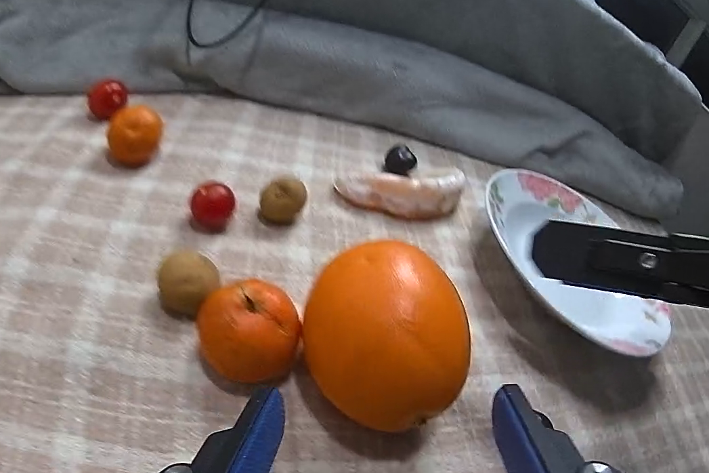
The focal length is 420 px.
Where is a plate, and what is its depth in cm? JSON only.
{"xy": [519, 199], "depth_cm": 31.1}
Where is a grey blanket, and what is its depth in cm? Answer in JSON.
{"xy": [538, 129], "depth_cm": 39.1}
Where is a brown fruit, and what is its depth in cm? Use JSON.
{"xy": [282, 199], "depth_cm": 21.6}
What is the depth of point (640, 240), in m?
0.108
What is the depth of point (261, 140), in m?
0.274
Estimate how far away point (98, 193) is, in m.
0.188
